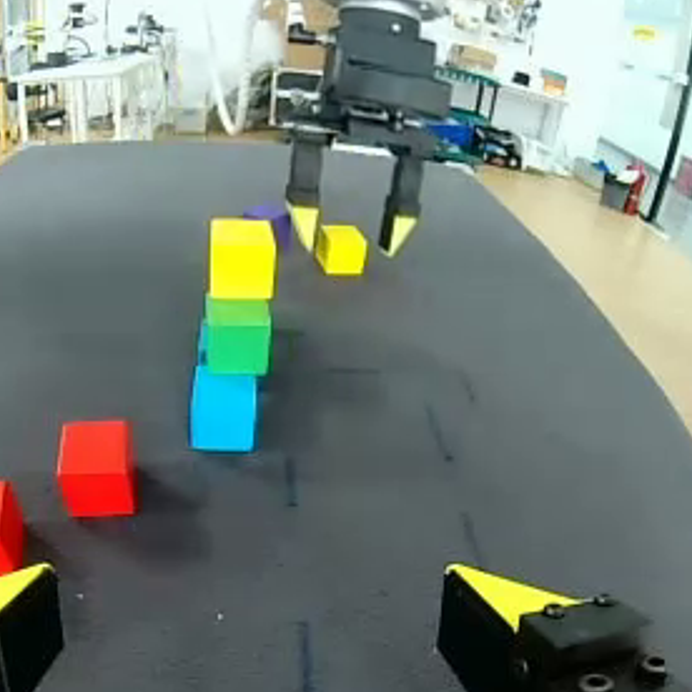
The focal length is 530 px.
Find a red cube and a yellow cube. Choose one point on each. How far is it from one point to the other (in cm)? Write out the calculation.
Red cube: at (94, 450), depth ≈ 21.4 cm
Yellow cube: at (239, 241), depth ≈ 23.9 cm
Gap across the image ≈ 11.1 cm
Depth gap = 23.9 - 21.4 = 2.5 cm
Distance = √(gap across the image² + depth gap²) = √(11.1² + 2.5²) = 11.4 cm
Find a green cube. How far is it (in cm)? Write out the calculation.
Pixel: (239, 324)
Edges: (238, 302), (238, 372)
Span in the image = 372 - 302 = 70 px
Real span ≈ 3.3 cm
Depth = focal length · real span / span in the image = 530 · 3.3 / 70 = 25.0 cm
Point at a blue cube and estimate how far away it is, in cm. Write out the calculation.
Pixel: (221, 394)
Edges: (224, 374), (224, 450)
Span in the image = 450 - 374 = 76 px
Real span ≈ 3.6 cm
Depth = focal length · real span / span in the image = 530 · 3.6 / 76 = 25.1 cm
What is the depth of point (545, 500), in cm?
24.5
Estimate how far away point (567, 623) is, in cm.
6.4
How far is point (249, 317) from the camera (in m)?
0.244
